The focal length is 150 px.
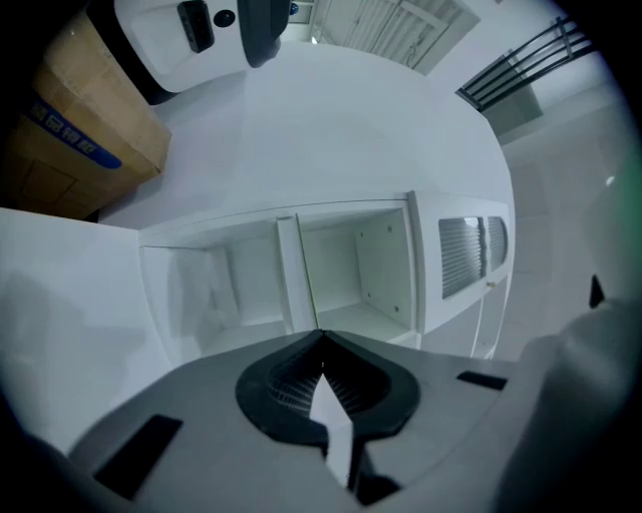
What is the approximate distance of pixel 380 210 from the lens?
268 millimetres

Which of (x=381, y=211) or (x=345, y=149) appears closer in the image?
(x=381, y=211)

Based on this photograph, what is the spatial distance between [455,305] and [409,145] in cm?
72.3

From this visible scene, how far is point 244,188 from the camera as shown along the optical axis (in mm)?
438

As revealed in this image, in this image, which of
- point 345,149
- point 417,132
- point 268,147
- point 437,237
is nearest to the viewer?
point 437,237

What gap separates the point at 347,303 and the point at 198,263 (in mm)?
461

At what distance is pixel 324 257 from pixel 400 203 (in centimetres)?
26.8

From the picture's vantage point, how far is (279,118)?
1.497 feet

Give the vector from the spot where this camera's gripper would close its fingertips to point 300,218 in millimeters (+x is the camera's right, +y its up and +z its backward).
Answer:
(-43, 117, -143)

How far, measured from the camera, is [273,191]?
0.457m

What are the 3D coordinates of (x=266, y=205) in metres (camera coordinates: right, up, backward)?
(-0.081, 0.074, -0.211)

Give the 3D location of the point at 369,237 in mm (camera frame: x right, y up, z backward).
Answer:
(133, 49, -399)

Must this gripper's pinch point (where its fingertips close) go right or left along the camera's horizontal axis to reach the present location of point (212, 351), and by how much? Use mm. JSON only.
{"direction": "left", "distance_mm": 268}

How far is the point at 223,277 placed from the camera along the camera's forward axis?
15.83 inches

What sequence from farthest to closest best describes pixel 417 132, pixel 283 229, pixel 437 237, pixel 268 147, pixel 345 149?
pixel 417 132 > pixel 345 149 > pixel 268 147 > pixel 437 237 > pixel 283 229

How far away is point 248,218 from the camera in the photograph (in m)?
0.206

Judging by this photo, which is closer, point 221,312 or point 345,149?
point 221,312

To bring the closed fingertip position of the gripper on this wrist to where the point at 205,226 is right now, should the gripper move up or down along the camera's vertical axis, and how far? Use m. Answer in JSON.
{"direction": "up", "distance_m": 0.097}

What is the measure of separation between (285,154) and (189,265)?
45.5 centimetres

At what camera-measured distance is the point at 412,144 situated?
1.904 feet

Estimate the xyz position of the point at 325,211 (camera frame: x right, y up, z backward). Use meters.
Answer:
(0.007, 0.069, -0.232)

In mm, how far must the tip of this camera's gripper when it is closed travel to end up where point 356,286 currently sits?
397

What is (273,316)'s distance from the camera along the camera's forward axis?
0.435 m

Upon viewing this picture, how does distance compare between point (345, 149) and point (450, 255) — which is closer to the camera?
point (450, 255)

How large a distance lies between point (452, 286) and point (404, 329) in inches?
6.05

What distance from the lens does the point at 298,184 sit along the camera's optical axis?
1.553 ft

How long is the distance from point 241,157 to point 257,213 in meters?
0.398
